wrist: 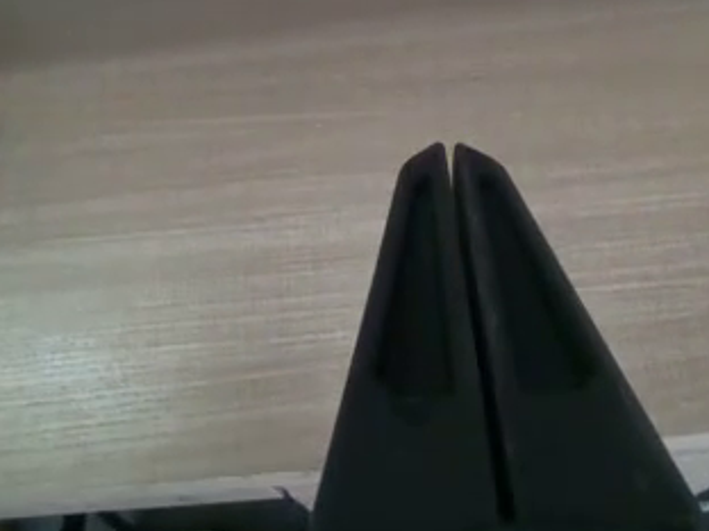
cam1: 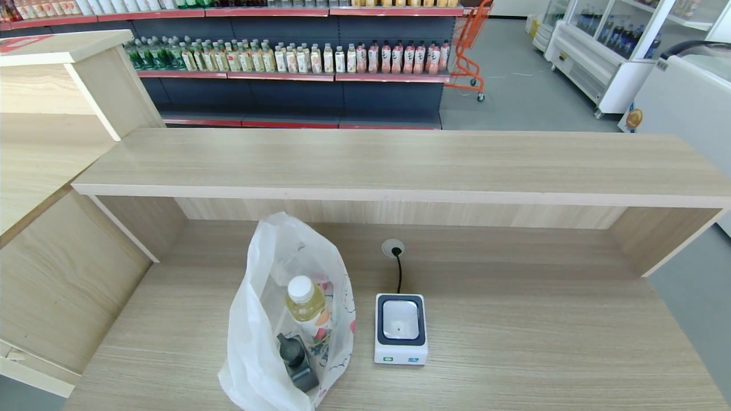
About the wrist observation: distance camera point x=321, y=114 Approximately 42.9 cm
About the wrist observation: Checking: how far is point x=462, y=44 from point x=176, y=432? Approximately 27.4 cm
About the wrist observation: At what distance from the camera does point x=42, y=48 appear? Approximately 46.6 cm
